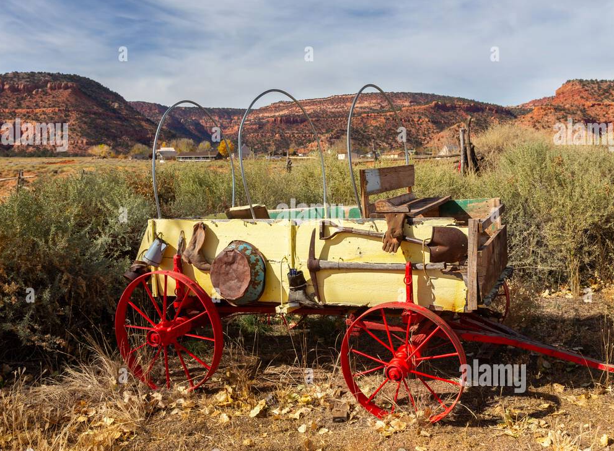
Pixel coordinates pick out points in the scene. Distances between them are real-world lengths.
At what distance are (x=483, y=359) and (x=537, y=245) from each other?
2.80 m

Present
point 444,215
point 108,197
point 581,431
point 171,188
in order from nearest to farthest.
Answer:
point 581,431 < point 444,215 < point 108,197 < point 171,188

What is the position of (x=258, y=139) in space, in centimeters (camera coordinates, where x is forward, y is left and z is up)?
(4306, 400, 703)

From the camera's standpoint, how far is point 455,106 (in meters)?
62.7

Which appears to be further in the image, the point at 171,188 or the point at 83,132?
the point at 83,132

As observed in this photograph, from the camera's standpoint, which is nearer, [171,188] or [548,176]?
[548,176]

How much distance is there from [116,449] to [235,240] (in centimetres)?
148

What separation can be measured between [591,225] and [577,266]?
62cm

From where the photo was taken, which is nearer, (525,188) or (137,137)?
(525,188)

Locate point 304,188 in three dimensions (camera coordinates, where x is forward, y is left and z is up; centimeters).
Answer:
(927, 4, 65)

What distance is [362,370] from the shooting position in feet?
13.7

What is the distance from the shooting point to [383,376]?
13.1 ft

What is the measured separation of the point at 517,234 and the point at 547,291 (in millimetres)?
853

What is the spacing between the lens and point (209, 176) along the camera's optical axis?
9549 mm

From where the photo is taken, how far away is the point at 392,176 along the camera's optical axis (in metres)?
4.05

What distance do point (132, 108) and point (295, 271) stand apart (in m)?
69.9

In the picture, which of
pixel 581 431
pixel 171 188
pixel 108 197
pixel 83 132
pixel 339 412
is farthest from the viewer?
pixel 83 132

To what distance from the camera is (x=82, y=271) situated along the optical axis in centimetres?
458

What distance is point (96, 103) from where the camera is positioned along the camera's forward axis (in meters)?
66.3

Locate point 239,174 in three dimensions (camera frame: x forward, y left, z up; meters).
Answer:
(10.06, 1.29, 0.97)

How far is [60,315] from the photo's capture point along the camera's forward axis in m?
4.44

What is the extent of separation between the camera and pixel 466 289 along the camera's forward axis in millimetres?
3114

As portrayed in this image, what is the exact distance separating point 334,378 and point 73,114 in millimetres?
61301
